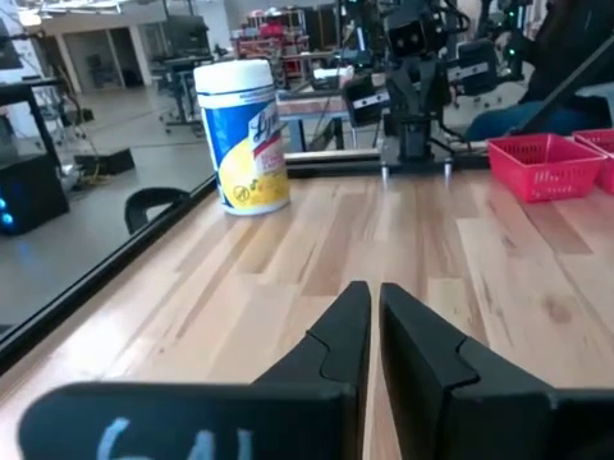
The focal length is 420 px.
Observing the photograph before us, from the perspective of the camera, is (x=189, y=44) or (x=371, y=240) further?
(x=189, y=44)

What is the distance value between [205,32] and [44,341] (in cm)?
494.5

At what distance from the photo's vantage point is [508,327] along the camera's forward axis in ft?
1.066

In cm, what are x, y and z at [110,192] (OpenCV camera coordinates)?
(-174.5, -33.6, 385.3)

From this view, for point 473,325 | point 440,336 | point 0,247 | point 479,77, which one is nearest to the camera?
point 440,336

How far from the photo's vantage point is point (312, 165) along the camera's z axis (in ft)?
2.574

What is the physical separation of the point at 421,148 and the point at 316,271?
14.17 inches

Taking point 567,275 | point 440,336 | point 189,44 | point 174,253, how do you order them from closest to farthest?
1. point 440,336
2. point 567,275
3. point 174,253
4. point 189,44

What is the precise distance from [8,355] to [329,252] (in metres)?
0.320

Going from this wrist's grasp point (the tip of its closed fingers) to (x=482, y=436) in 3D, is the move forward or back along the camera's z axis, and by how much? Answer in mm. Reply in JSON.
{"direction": "back", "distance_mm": 60}

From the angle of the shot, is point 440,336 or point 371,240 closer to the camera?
point 440,336

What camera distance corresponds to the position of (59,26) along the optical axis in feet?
13.785

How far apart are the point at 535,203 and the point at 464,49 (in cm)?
22.2

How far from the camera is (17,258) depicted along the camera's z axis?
2.834 metres

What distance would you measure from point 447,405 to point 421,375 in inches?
0.41

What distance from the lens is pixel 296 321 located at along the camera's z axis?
380mm

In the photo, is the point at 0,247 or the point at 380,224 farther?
the point at 0,247

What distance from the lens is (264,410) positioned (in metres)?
0.035

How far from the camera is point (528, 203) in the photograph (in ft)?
1.757

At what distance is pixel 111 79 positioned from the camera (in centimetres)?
516.6

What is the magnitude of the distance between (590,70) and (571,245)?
0.348 m

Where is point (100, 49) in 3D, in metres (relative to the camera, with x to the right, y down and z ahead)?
(-2.419, -2.131, 5.084)

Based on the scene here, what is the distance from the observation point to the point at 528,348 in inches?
11.89

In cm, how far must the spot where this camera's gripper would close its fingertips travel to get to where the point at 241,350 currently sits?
27.0

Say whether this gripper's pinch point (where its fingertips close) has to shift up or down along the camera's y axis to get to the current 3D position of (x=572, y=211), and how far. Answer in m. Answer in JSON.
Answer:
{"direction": "up", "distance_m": 0.044}

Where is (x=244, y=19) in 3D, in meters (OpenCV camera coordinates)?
(-0.663, -2.280, 4.563)

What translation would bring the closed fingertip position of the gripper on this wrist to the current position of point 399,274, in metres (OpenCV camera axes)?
(0.078, 0.026, 0.319)
